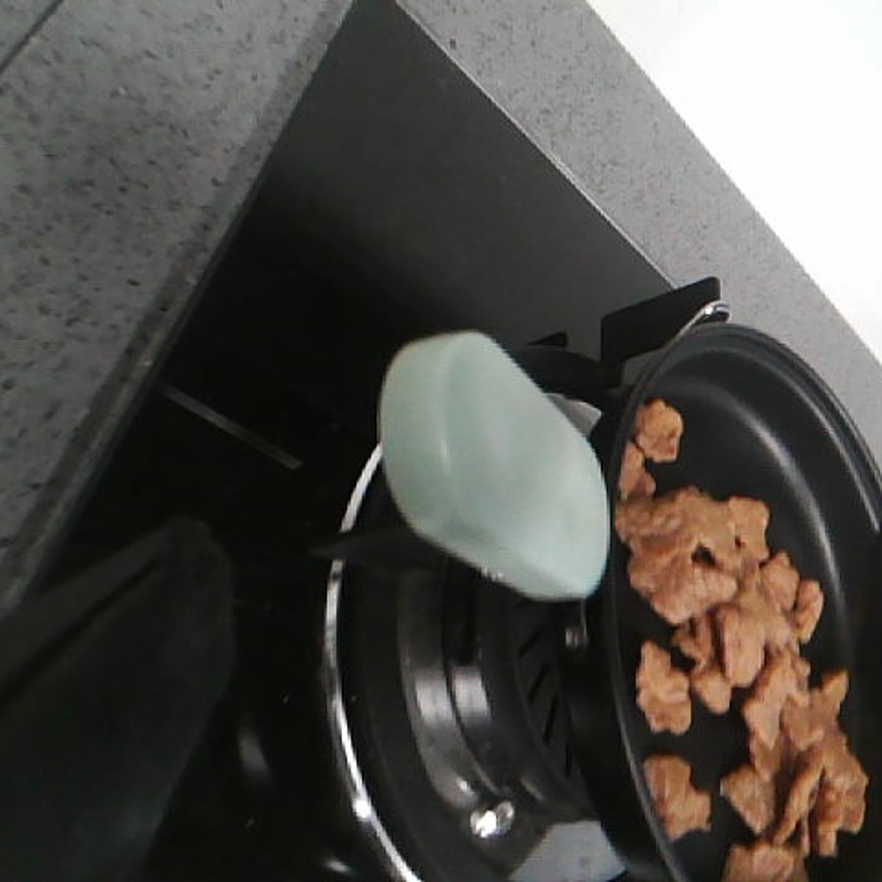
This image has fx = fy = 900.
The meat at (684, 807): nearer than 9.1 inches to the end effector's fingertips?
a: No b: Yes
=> b
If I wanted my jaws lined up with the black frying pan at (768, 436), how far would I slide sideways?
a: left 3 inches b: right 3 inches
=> b
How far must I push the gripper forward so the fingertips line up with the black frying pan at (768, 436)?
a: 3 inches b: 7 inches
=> b
